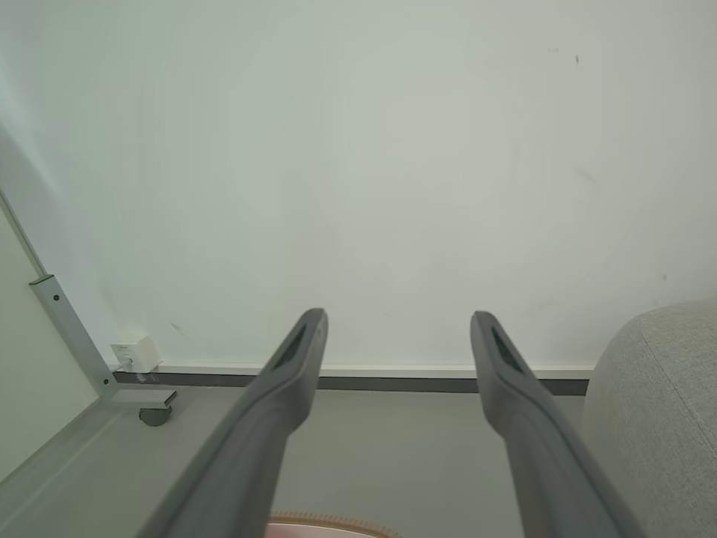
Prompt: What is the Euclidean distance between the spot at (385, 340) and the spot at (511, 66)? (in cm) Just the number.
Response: 51.9

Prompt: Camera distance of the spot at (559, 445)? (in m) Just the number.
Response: 0.062

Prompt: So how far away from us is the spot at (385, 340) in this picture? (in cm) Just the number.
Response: 75.1

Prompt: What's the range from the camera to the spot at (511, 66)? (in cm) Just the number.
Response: 49.6

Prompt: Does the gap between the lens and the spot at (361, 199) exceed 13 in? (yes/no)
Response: yes

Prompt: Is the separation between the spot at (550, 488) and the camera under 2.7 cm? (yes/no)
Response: no

